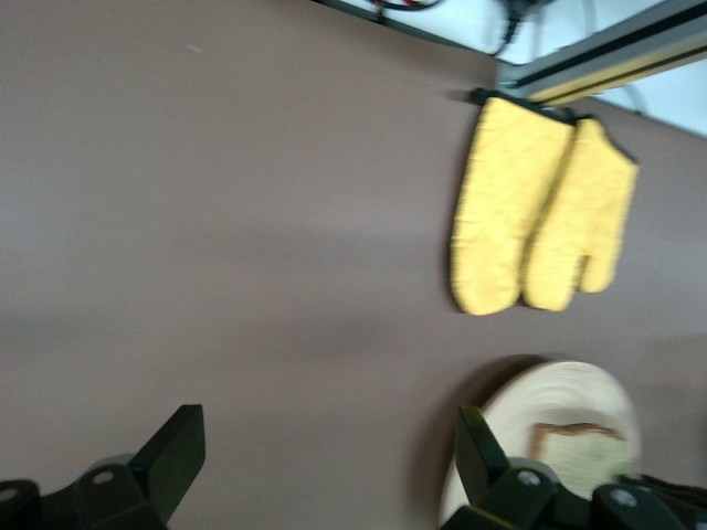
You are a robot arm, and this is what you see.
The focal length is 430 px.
Query: Find a plate. Give the pixel, then the depth in m.
Result: <530, 410>, 0.523 meters
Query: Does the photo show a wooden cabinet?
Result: No.
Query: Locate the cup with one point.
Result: Not in view.
